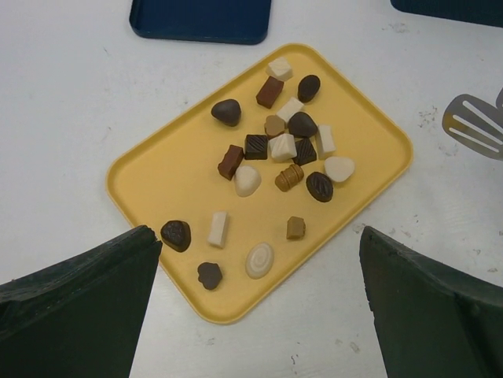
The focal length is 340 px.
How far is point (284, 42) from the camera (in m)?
0.455
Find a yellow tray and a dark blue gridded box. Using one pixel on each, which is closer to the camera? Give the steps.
Yellow tray: at (165, 183), depth ≈ 38.4 cm
Dark blue gridded box: at (492, 16), depth ≈ 46.0 cm
Comparison: 38.4 < 46.0
Closer: yellow tray
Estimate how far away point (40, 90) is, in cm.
42.1
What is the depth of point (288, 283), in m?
0.356
